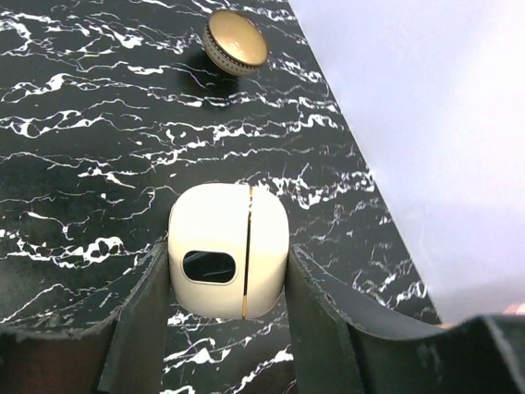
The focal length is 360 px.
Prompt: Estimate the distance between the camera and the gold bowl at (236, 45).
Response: 22.8 inches.

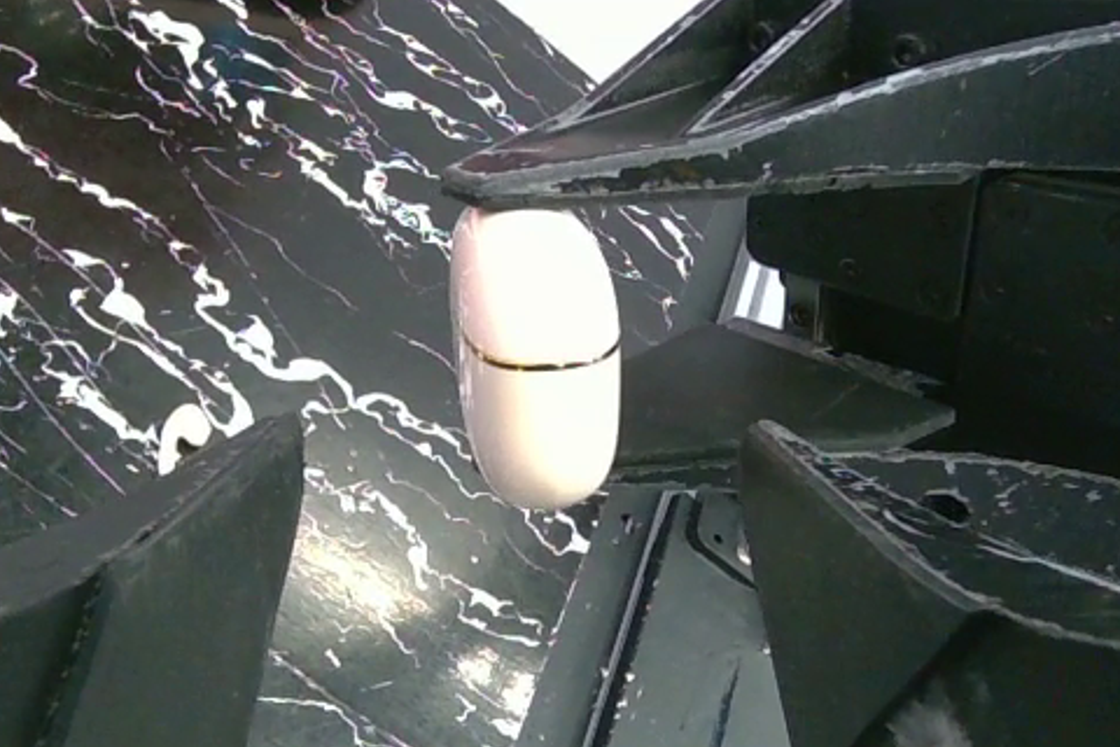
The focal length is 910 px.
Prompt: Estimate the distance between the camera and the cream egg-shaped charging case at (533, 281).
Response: 4.9 inches.

